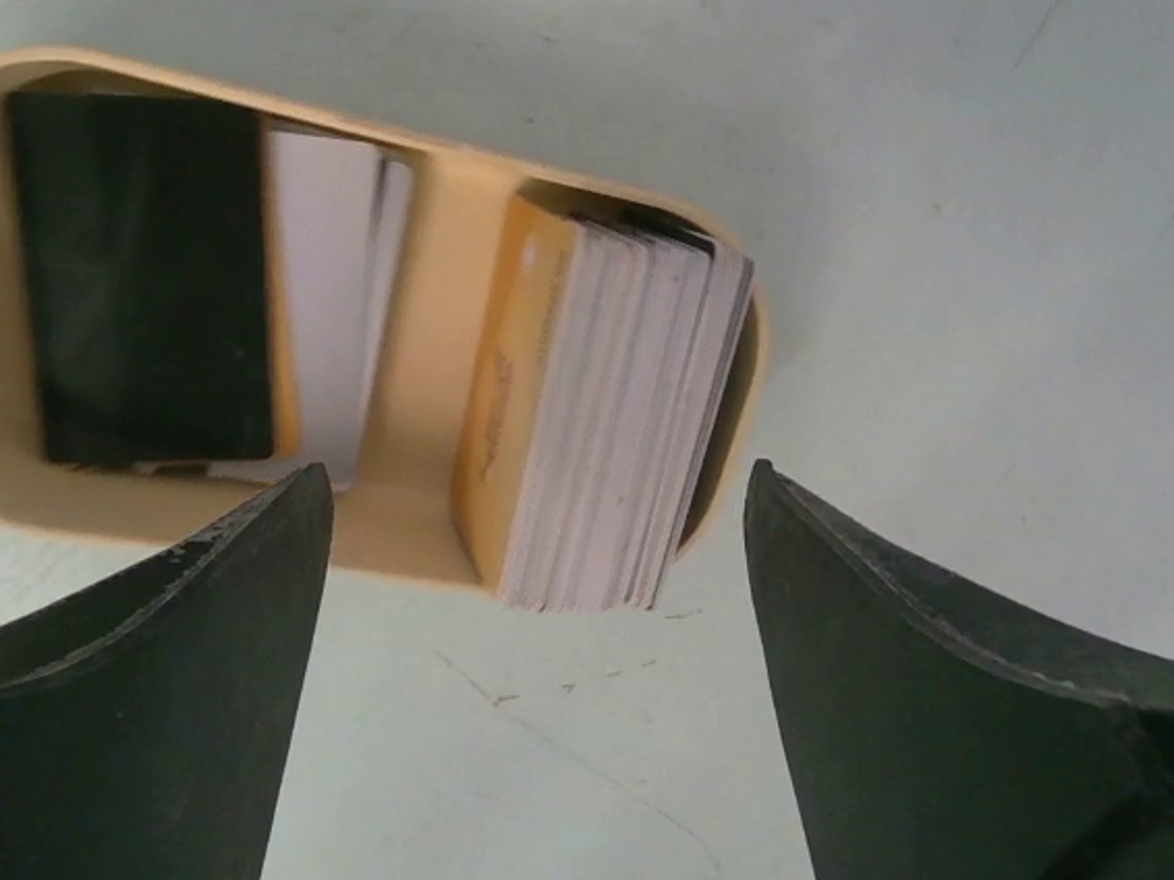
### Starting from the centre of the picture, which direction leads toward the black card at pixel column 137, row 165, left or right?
left

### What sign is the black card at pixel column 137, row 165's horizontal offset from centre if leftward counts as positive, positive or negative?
positive

